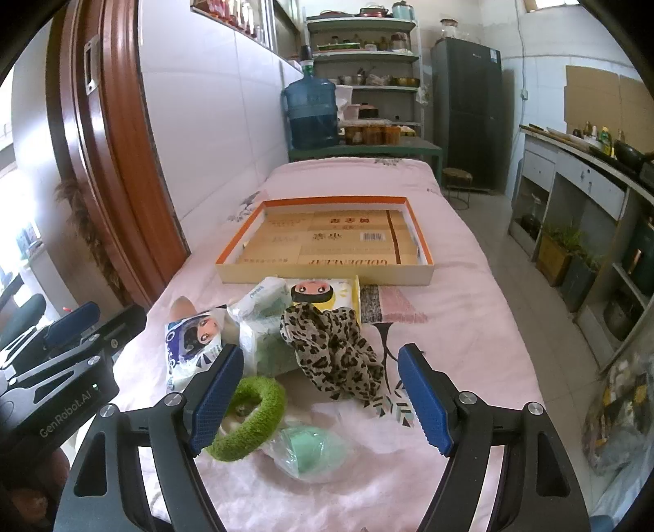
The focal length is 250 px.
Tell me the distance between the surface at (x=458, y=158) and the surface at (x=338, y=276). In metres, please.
About 2.214 metres.
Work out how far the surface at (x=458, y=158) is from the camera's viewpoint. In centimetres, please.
About 184.0 centimetres.
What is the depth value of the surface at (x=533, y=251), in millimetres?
About 1086 millimetres.
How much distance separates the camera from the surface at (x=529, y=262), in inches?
About 44.7 inches.
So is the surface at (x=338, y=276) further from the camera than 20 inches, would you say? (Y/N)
N.
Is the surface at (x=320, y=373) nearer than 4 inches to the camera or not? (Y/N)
N.
